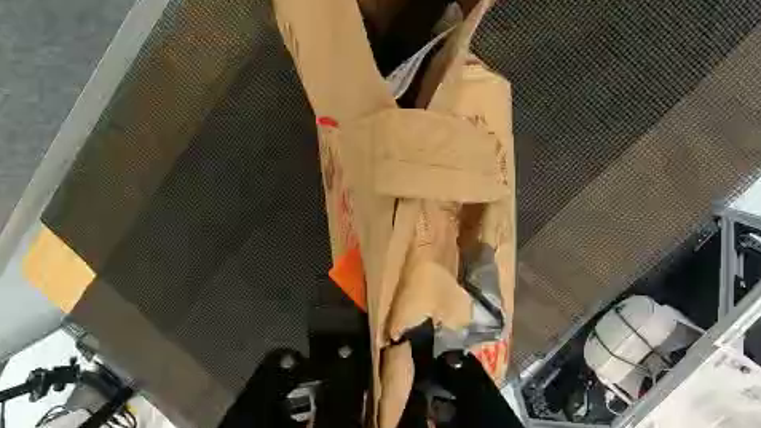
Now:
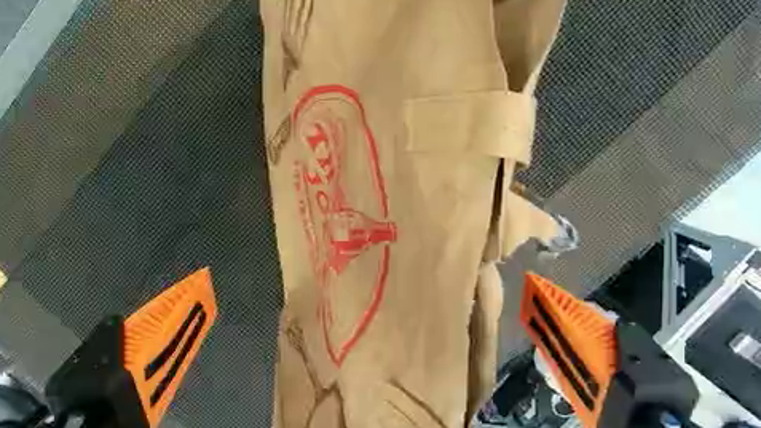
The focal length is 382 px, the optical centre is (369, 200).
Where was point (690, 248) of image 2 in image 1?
[750, 237]
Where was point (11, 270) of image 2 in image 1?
[99, 268]
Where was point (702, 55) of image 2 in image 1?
[741, 36]
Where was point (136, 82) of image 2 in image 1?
[197, 100]
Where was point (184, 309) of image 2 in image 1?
moved
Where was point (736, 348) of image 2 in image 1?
out of view
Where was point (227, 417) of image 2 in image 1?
hidden
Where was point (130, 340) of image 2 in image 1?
moved
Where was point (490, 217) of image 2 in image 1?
moved
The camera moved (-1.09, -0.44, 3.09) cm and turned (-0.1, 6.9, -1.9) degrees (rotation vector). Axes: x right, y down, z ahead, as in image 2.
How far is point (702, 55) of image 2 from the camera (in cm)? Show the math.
In image 1: (741, 36)
Lens distortion: too large to triangulate
Depth ≈ 39.3 cm
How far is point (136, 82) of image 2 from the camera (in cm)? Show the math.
In image 1: (197, 100)
Lens distortion: small
Without the rotation = (197, 100) rotated by (0.1, -6.9, 1.9) degrees = (142, 86)
Shift in x = 142 - 136 = 6 px, too small to triangulate
Depth ≈ 42.4 cm
